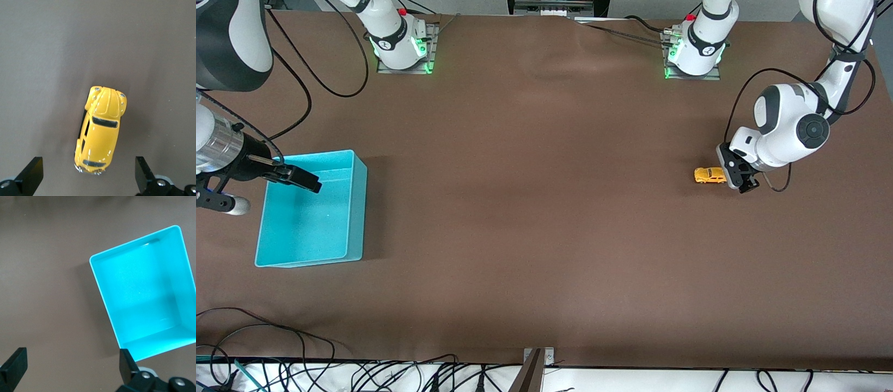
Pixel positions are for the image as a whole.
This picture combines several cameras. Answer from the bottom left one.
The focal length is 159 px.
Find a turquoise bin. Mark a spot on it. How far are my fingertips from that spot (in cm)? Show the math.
Where the fingertips would meet: pixel (74, 352), depth ≈ 16.4 cm
Turquoise bin: pixel (149, 298), depth ≈ 51.8 cm
Ahead = object depth − fingertip depth = 51.8 − 16.4 = 35.4 cm
Right of the fingertips ≈ 22.3 cm
Down from the fingertips ≈ -4.6 cm
Total distance = √(ahead² + right² + down²) = √(35.4² + 22.3² + (-4.6)²) = 42.1 cm
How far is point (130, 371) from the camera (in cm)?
11.3
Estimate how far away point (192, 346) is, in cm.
53.9
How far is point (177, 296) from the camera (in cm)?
49.8
